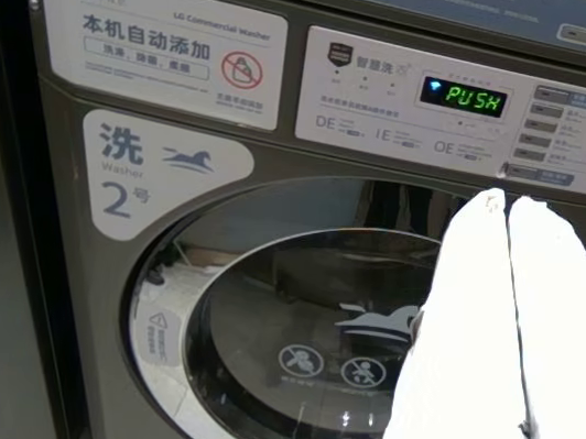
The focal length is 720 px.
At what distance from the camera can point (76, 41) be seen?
2.055ft

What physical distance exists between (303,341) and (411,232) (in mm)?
211

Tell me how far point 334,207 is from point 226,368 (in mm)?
303

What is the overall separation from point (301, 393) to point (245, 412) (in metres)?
0.089

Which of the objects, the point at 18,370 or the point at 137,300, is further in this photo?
the point at 18,370

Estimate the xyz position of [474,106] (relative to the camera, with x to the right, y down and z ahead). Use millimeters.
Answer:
(150, -94, 592)

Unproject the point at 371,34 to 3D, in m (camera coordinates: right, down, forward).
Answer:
(0.062, -0.142, 0.567)

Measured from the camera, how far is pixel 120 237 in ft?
2.487

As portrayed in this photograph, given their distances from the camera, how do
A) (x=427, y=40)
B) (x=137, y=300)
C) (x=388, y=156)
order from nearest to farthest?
(x=427, y=40) → (x=388, y=156) → (x=137, y=300)

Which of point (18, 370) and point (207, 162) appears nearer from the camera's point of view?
point (207, 162)

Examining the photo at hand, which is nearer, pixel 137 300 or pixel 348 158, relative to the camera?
pixel 348 158

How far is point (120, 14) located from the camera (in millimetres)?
601

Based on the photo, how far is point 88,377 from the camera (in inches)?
37.36

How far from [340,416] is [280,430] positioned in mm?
90

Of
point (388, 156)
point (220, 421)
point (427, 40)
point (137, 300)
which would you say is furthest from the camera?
point (220, 421)

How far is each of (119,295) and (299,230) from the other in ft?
0.735

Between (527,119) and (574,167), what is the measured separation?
0.070 metres

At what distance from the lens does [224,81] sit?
621 millimetres

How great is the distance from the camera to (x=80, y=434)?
46.24 inches

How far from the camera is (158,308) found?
822 millimetres

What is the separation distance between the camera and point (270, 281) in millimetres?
788

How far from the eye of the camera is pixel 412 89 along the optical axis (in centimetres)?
59.2

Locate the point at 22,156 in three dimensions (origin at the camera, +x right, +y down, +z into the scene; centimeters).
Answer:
(-25.8, -6.0, 78.4)
